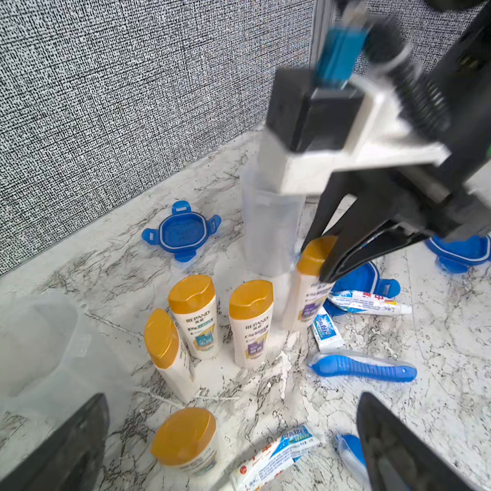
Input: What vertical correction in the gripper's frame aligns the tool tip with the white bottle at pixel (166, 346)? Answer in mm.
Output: down 65 mm
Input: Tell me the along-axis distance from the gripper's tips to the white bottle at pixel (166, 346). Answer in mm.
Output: approx. 90 mm
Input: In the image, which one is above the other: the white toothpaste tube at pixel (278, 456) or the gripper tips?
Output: the gripper tips
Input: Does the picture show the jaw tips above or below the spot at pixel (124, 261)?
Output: below
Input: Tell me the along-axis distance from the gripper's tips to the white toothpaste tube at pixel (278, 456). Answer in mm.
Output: approx. 78 mm
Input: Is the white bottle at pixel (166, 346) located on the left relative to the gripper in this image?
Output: yes
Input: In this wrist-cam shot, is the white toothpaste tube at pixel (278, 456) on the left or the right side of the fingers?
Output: right
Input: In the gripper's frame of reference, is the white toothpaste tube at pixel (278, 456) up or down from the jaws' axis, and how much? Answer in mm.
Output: down 174 mm
